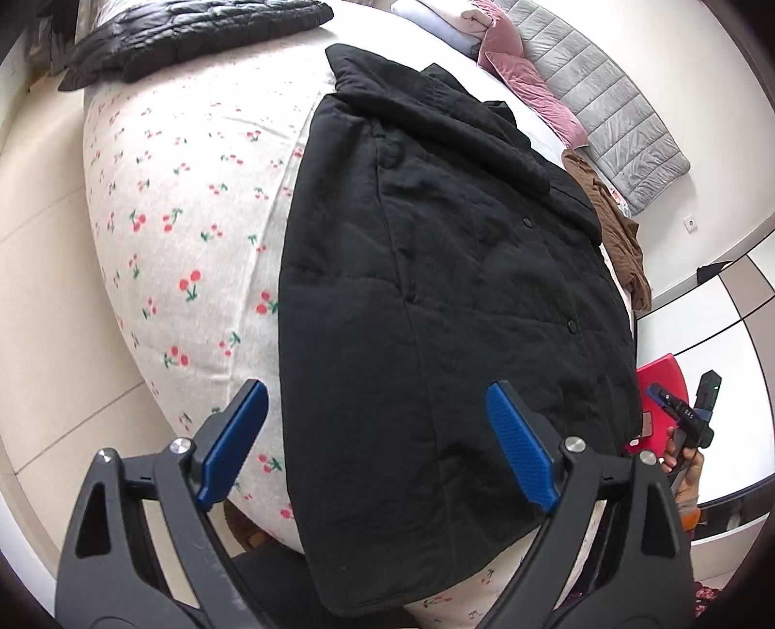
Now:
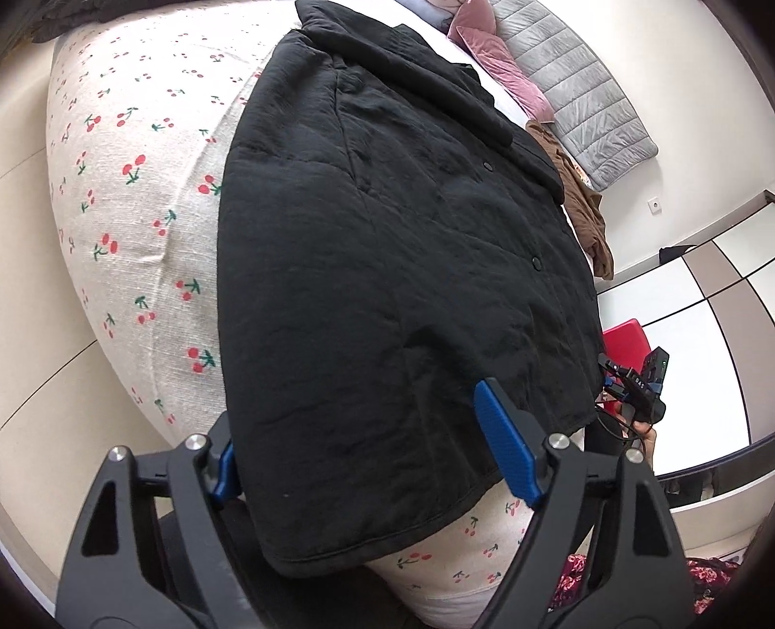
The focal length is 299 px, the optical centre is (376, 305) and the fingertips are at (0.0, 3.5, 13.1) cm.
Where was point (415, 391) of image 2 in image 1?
[444, 493]
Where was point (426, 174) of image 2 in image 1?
[467, 255]
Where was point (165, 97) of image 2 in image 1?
[209, 196]
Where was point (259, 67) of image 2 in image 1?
[298, 142]
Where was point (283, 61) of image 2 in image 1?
[322, 143]
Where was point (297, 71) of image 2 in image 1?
[336, 153]
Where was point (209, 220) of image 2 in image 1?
[270, 344]
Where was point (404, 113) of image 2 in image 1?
[445, 183]
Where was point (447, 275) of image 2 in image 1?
[482, 373]
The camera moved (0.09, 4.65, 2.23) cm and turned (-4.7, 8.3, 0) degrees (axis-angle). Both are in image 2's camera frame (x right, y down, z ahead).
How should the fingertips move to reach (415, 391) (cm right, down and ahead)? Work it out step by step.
In image 1: (444, 493)
Lens distortion: too large to triangulate
Depth by eye ≈ 12.3 cm
Right of the camera ≈ 1.7 cm
Down from the camera ≈ 3.7 cm
Offset = (right, down, depth) − fingertips = (1.7, 3.7, 12.3) − (0.0, 3.5, 13.1) = (1.7, 0.2, -0.8) cm
Would closing now pinch that exact spot? yes
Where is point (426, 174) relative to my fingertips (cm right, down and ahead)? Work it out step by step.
In image 1: (467, 255)
Lens distortion: too large to triangulate
Depth by eye ≈ 23.0 cm
Right of the camera ≈ 4.1 cm
Down from the camera ≈ -10.8 cm
Offset = (right, down, depth) − fingertips = (4.1, -10.8, 23.0) − (0.0, 3.5, 13.1) = (4.1, -14.3, 9.9) cm
Would closing now pinch that exact spot? no
